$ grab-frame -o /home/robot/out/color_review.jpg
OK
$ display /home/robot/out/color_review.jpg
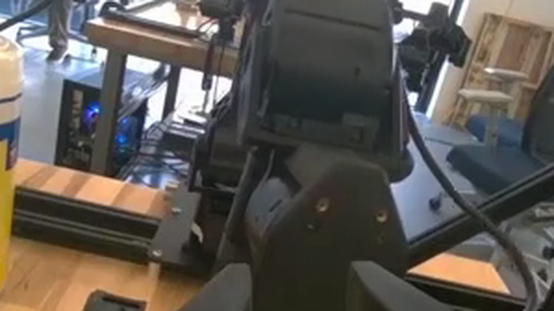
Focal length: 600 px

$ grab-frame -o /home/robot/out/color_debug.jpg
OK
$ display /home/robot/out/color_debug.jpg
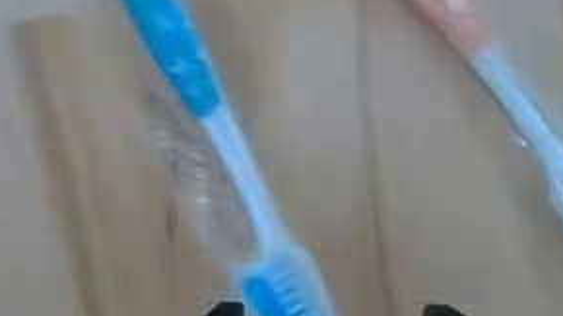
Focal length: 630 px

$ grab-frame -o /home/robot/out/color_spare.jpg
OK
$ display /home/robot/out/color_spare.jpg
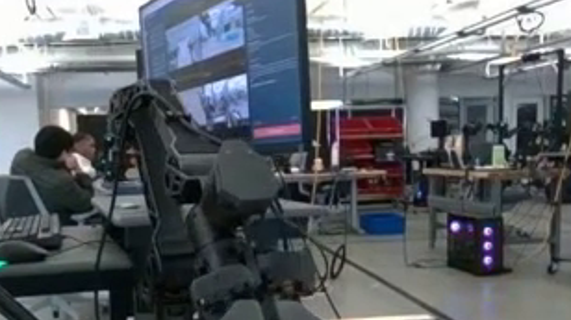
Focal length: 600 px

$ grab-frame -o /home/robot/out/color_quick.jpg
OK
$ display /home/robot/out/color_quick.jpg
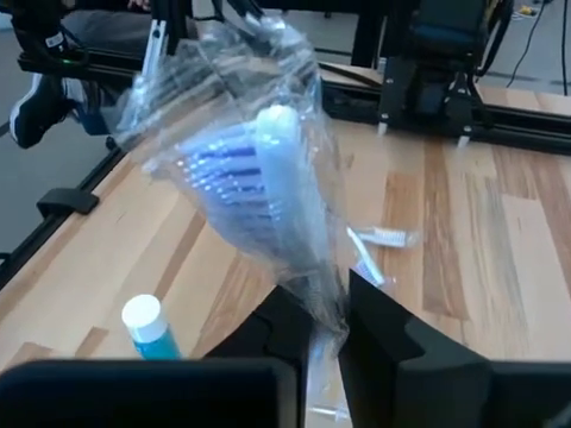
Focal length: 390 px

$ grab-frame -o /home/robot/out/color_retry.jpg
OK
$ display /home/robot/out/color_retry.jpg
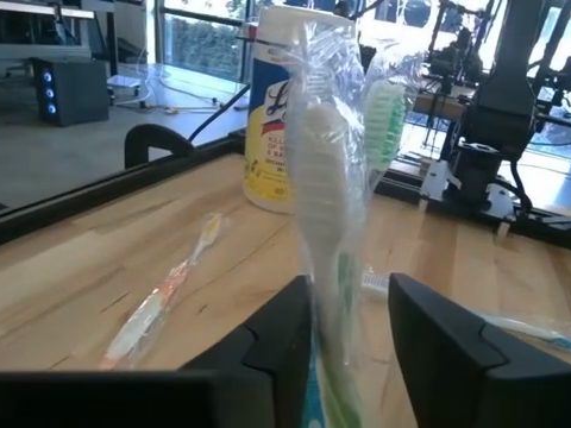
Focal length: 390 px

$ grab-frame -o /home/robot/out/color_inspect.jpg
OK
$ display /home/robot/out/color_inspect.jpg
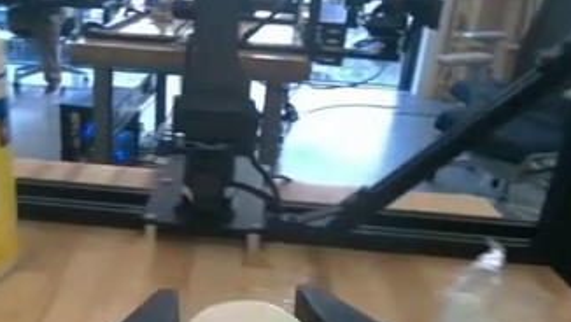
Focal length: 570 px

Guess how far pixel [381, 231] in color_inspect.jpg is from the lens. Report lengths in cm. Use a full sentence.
Pixel [381, 231] in color_inspect.jpg lies at roughly 62 cm from the camera.
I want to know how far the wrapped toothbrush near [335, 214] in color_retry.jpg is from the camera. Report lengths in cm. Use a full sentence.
The distance from the camera to the wrapped toothbrush near [335, 214] in color_retry.jpg is 10 cm.
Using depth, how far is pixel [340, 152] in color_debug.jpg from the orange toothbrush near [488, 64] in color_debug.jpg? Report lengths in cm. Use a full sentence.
distance from pixel [340, 152] in color_debug.jpg to the orange toothbrush near [488, 64] in color_debug.jpg is roughly 4 cm
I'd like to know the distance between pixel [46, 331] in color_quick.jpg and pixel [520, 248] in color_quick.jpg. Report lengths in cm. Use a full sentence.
The distance of pixel [46, 331] in color_quick.jpg from pixel [520, 248] in color_quick.jpg is about 44 cm.
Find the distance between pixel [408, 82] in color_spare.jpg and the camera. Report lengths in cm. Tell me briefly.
Pixel [408, 82] in color_spare.jpg is at a depth of 596 cm.
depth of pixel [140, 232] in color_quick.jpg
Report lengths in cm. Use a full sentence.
Along the camera's viewing axis, pixel [140, 232] in color_quick.jpg is 39 cm out.
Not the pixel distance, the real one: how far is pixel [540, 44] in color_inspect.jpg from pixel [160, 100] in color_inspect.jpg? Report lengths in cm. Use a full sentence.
The vector from pixel [540, 44] in color_inspect.jpg to pixel [160, 100] in color_inspect.jpg has a length of 174 cm.
